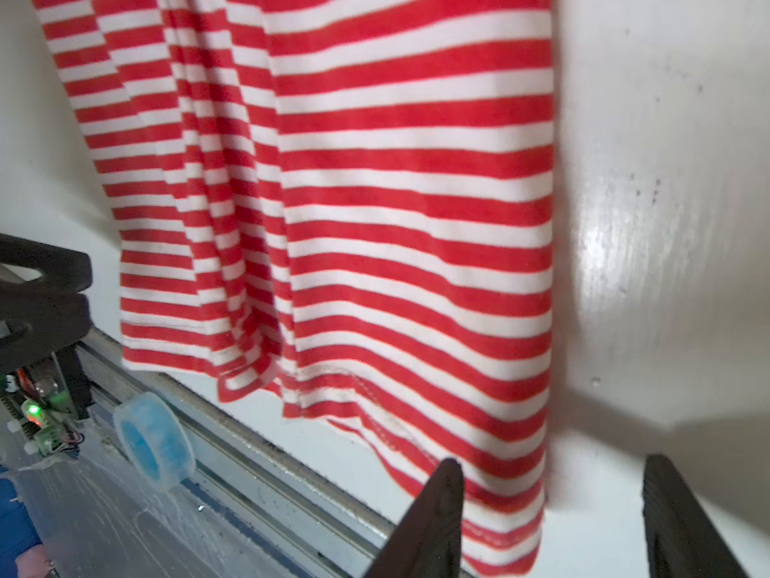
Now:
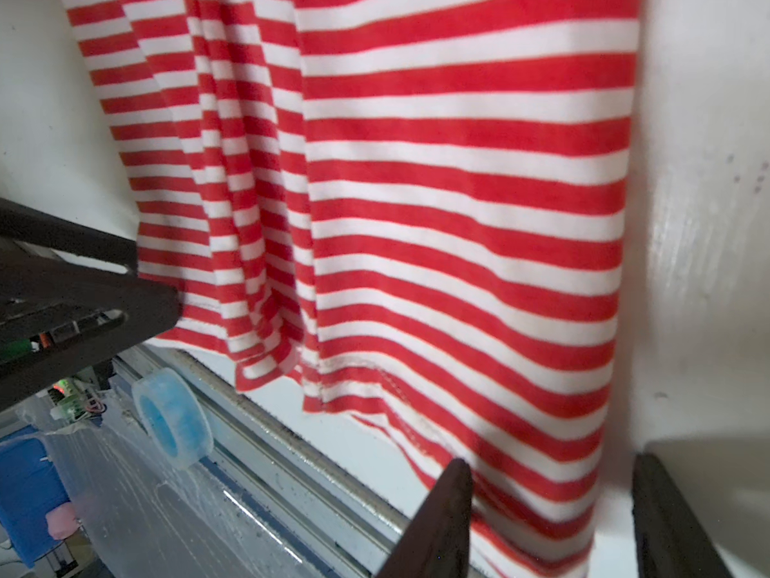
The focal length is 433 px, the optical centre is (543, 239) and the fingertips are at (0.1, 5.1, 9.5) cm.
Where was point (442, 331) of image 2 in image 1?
[406, 335]
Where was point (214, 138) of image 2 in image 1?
[191, 146]
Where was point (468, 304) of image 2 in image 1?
[427, 309]
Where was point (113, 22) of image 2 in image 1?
[87, 36]
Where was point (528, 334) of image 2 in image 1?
[478, 332]
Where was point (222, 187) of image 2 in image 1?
[200, 196]
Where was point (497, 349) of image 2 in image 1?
[454, 347]
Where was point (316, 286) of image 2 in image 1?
[293, 300]
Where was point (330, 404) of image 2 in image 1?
[308, 410]
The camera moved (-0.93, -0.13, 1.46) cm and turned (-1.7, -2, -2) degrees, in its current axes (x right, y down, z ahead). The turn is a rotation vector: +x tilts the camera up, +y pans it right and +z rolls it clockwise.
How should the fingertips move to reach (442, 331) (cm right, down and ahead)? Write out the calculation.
Match in image 1: (406, 335)
Lens distortion: small
Without the rotation = (406, 335) rotated by (1.7, 2, 2) degrees = (420, 316)
Shift in x = 420 - 442 = -22 px
Pixels from centre = 420 - 543 = -123 px
Depth = (focal length * move right - pixels from centre * move ahead) / shift = (433 * (-0.93) - (-123) * 1.46) / (-22) = (-402.69 - (-179.58)) / (-22) = -223.11 / (-22) = 10.1 cm
Right of the camera: about -2.4 cm
Down from the camera: about 2.0 cm
From the fingertips = (right, down, depth) - fingertips = (-2.4, 2.0, 10.1) - (0.1, 5.1, 9.5) = (-2.5, -3.1, 0.6) cm
Between the fingers? no
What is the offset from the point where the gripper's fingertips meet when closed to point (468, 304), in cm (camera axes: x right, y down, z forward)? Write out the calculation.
Match in image 1: (427, 309)
Lens distortion: small
Without the rotation = (427, 309) rotated by (1.7, 2, 2) degrees = (441, 292)
Shift in x = 441 - 468 = -27 px
Pixels from centre = 441 - 543 = -102 px
Depth = (focal length * move right - pixels from centre * move ahead) / shift = (433 * (-0.93) - (-102) * 1.46) / (-27) = (-402.69 - (-148.92)) / (-27) = -253.77 / (-27) = 9.4 cm
Right of the camera = (x - centre x) * depth / focal length = (468 - 543) * 9.4 / 433 = -1.6 cm
Down from the camera = (y - centre y) * depth / focal length = (304 - 239) * 9.4 / 433 = 1.4 cm
From the fingertips = (right, down, depth) - fingertips = (-1.6, 1.4, 9.4) - (0.1, 5.1, 9.5) = (-1.7, -3.7, -0.1) cm
Between the fingers? no
